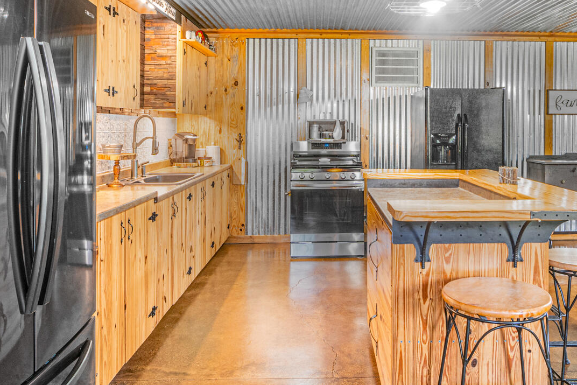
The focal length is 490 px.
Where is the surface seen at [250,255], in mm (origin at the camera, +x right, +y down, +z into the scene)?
(-405, 724, 5942)

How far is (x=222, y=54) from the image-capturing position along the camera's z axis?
6530 millimetres

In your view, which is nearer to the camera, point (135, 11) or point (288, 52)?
point (135, 11)

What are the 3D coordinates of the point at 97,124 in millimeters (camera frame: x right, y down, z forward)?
(-1599, -606, 4486)

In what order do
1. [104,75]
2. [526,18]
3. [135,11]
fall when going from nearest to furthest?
[104,75] → [135,11] → [526,18]

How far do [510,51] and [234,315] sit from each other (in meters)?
4.91

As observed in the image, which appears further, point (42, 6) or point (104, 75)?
point (104, 75)

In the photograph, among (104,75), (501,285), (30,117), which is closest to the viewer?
(30,117)

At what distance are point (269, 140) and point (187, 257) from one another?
258 cm

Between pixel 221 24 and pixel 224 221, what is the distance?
2447mm

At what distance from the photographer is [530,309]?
171 cm

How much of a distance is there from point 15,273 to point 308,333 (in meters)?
2.32

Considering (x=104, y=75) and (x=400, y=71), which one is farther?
(x=400, y=71)

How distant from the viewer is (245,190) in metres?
6.63

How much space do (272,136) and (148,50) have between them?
2.23 meters

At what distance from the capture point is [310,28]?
6.24 meters

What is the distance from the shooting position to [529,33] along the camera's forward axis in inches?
235

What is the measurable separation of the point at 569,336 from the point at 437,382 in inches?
69.2

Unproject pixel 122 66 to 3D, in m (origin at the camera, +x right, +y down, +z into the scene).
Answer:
(-1.22, -0.97, 3.88)

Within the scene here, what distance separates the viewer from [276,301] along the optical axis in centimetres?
424

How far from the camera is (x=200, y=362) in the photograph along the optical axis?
3210 millimetres

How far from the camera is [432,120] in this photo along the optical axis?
5.91m

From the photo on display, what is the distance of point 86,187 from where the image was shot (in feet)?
6.38
